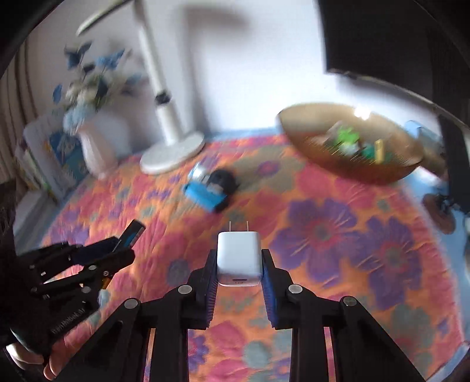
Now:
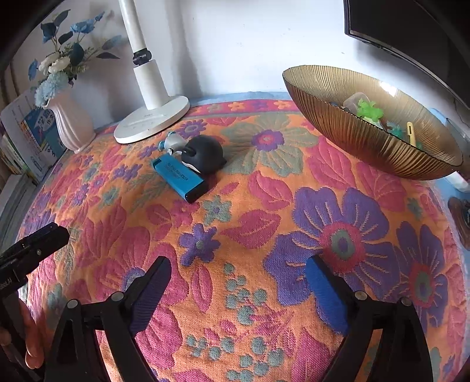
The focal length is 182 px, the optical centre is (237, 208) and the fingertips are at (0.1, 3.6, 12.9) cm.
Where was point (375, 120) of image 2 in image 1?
[352, 143]
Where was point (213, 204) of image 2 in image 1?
[233, 214]
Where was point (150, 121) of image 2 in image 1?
[173, 153]
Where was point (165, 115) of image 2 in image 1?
[185, 149]
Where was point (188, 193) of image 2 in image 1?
[214, 208]
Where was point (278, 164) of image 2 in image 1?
[276, 184]
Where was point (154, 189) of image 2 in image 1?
[186, 206]
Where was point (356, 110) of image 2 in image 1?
[335, 138]
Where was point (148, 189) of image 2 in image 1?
[182, 206]
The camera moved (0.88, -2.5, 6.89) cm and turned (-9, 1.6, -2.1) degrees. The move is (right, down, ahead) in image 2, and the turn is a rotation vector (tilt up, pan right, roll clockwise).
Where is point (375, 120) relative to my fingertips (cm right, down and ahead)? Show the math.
Match in image 1: (352, 143)
Lens distortion: too large to triangulate
Depth ≈ 18.5 cm
Right of the camera ≈ 20.5 cm
Down from the camera ≈ -12.9 cm
Offset = (right, down, depth) − fingertips = (20.5, -12.9, 18.5) − (0.1, 3.6, 12.9) = (20.4, -16.5, 5.6) cm
Between the fingers? no
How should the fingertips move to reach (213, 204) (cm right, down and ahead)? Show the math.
Match in image 1: (233, 214)
Lens distortion: small
Without the rotation = (233, 214) rotated by (9, -1.6, 2.1) degrees = (228, 185)
Disparity in y = 185 − 204 = -19 px
Pixels from centre = 185 − 208 = -23 px
Depth = (focal length × move down − pixels from centre × move ahead) / disparity = (182 × (-2.5) − (-23) × 6.89) / (-19) = (-455 − (-158.47)) / (-19) = -296.53 / (-19) = 15.6 cm
Right of the camera = (x − centre x) × depth / focal length = (213 − 237) × 15.6 / 182 = -2.1 cm
Down from the camera = (y − centre y) × depth / focal length = (204 − 208) × 15.6 / 182 = -0.3 cm
Offset = (right, down, depth) − fingertips = (-2.1, -0.3, 15.6) − (0.1, 3.6, 12.9) = (-2.2, -3.9, 2.7) cm
Between the fingers? no
